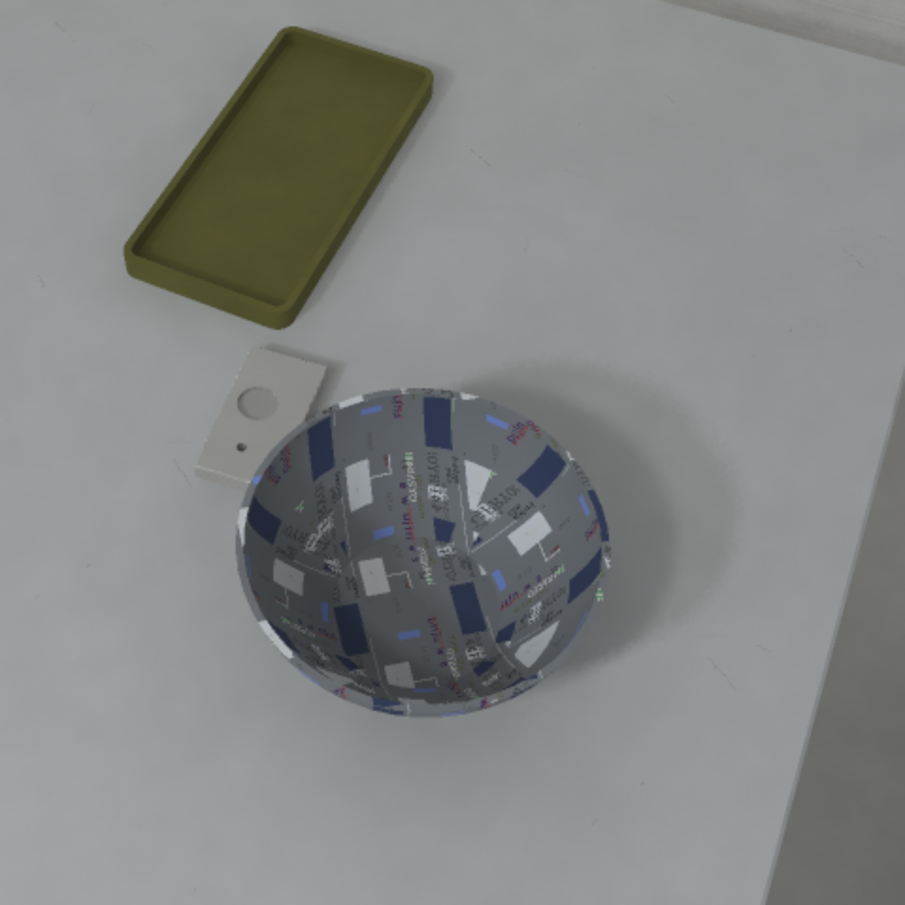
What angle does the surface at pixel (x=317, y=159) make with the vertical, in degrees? 90
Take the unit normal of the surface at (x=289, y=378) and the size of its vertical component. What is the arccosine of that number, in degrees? 0
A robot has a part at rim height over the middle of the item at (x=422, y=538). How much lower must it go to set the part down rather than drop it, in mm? 63
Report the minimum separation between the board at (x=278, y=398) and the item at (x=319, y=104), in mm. 20
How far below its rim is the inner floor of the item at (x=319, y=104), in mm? 10
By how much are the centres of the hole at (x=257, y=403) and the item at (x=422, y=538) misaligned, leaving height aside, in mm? 134
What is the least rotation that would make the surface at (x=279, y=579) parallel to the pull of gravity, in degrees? 31
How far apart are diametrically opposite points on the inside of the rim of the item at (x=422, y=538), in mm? 146
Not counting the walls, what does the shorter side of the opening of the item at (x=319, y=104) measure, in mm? 89
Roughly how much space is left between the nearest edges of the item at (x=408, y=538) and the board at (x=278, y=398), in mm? 38
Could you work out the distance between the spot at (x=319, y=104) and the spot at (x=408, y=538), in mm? 292
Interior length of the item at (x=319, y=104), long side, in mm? 191
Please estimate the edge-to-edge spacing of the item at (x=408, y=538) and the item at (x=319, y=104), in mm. 113
